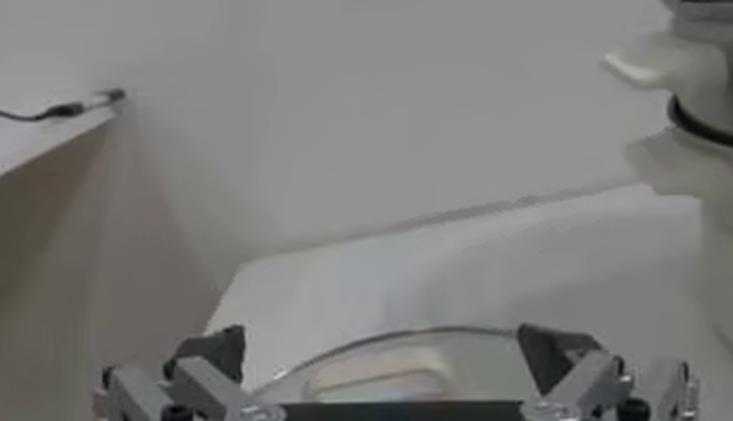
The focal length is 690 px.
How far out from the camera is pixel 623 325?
0.498 m

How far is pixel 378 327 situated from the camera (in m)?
0.585

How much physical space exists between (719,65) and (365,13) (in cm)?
42.1

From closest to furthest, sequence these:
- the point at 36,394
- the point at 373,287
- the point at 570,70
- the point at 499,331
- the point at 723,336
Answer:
the point at 723,336, the point at 499,331, the point at 373,287, the point at 570,70, the point at 36,394

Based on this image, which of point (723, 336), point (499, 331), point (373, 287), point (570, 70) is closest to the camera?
point (723, 336)

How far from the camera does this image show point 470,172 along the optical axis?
29.74 inches

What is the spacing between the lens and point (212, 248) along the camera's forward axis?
809mm

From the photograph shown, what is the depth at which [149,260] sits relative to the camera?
0.820m

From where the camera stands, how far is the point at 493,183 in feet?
2.485

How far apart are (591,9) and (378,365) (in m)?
0.461

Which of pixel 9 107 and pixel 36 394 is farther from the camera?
pixel 36 394

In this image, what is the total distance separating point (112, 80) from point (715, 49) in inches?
24.01

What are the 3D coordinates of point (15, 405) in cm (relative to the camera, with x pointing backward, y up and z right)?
(-90.7, -25.8, -46.6)

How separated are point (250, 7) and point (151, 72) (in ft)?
0.434

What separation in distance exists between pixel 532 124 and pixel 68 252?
0.562 meters

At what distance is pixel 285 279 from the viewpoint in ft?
2.400

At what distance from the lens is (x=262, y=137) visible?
0.758 m

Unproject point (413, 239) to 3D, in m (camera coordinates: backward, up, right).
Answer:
(-0.744, -0.031, 0.049)

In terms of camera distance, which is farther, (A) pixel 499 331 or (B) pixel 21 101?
(B) pixel 21 101

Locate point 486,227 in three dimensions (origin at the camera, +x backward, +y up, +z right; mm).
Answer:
(-724, -17, 124)

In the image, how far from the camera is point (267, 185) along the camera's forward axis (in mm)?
778

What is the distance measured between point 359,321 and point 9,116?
0.444 metres

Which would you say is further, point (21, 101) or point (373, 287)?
point (21, 101)
